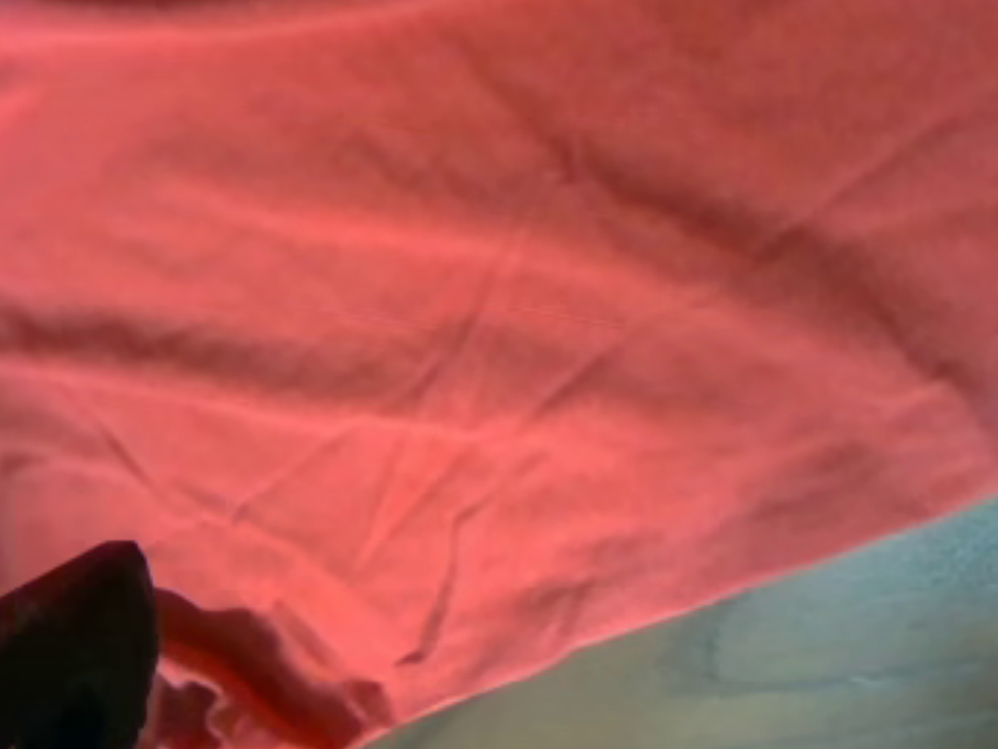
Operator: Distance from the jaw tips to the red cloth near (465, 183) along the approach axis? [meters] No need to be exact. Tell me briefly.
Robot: 0.13 metres.
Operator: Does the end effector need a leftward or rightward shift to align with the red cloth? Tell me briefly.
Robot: Pretty sure it's left.
